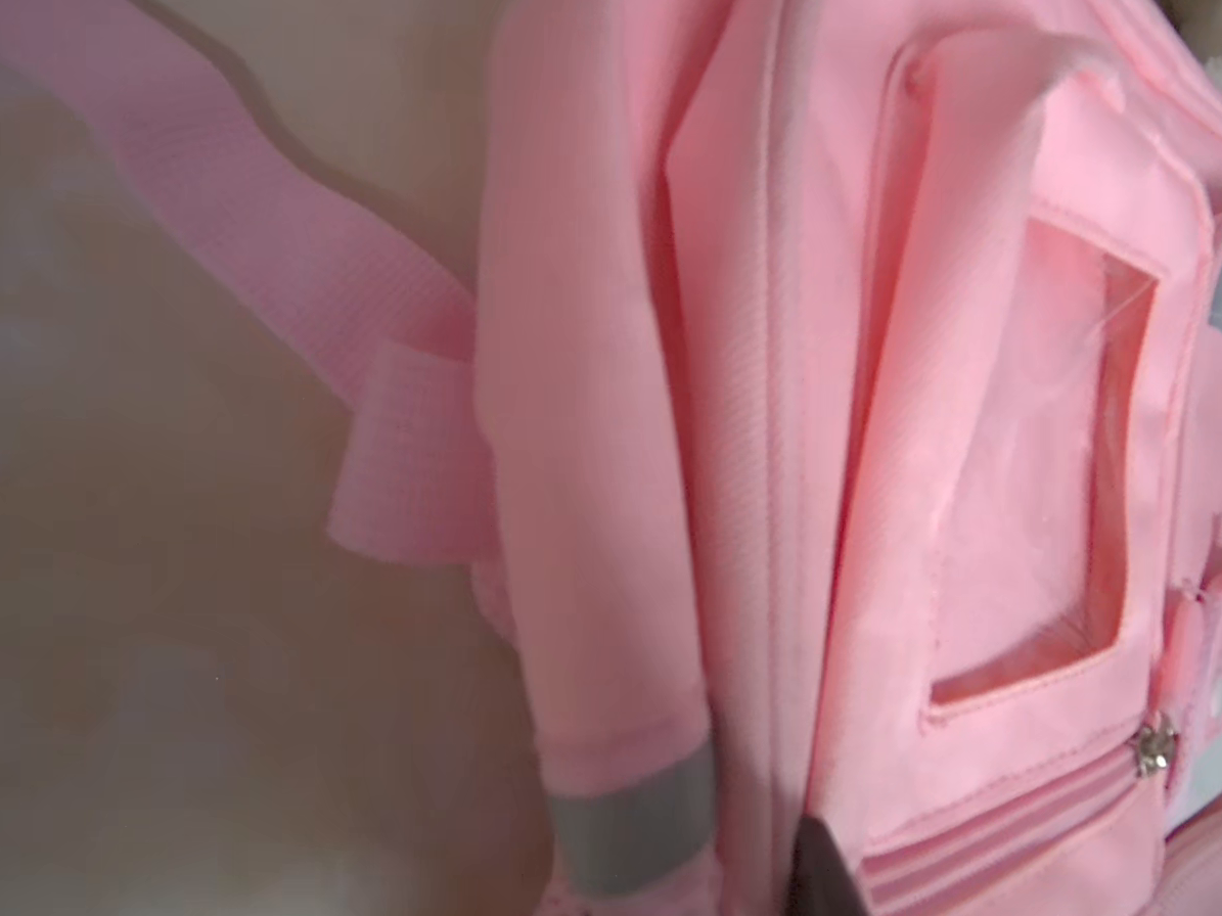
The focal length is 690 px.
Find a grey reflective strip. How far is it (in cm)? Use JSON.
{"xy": [629, 834], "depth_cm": 6.7}
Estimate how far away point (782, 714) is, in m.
0.081
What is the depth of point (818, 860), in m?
0.082
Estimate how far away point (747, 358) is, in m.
0.081
